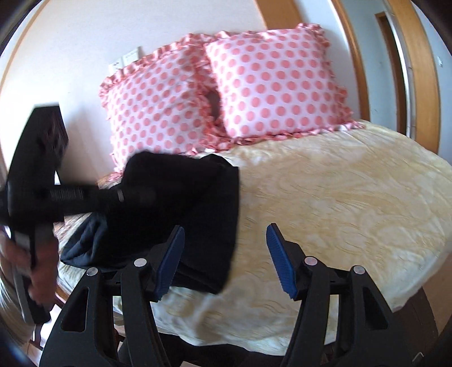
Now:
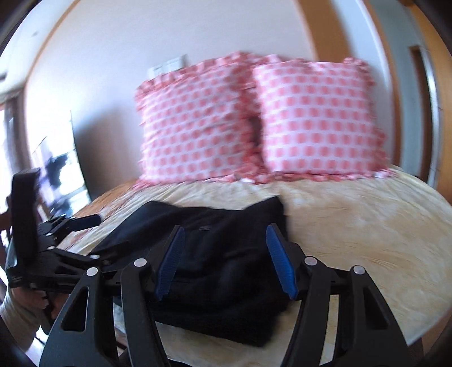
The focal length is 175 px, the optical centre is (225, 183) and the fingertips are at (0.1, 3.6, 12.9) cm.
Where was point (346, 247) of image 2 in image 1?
[307, 190]
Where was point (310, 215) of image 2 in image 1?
[269, 169]
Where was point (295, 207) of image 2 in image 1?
[253, 164]
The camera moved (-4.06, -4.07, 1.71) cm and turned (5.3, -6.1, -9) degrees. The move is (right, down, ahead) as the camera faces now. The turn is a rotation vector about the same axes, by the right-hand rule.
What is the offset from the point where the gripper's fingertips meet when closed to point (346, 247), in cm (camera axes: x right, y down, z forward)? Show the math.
Same point in image 1: (307, 190)
Lens distortion: too large to triangulate
Estimated depth: about 19.3 cm
Right of the camera: about 17.3 cm
Down from the camera: about 9.1 cm
Offset = (right, down, depth) - fingertips = (17.3, 9.1, 19.3) - (0.1, 3.6, 12.9) = (17.2, 5.5, 6.4) cm
Between the fingers? no
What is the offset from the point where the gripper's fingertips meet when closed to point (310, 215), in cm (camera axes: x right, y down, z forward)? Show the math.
Same point in image 1: (269, 169)
Lens distortion: too large to triangulate
Estimated depth: about 28.9 cm
Right of the camera: about 15.6 cm
Down from the camera: about 5.8 cm
Offset = (right, down, depth) - fingertips = (15.6, 5.8, 28.9) - (0.1, 3.6, 12.9) = (15.5, 2.2, 16.0) cm
Between the fingers? no
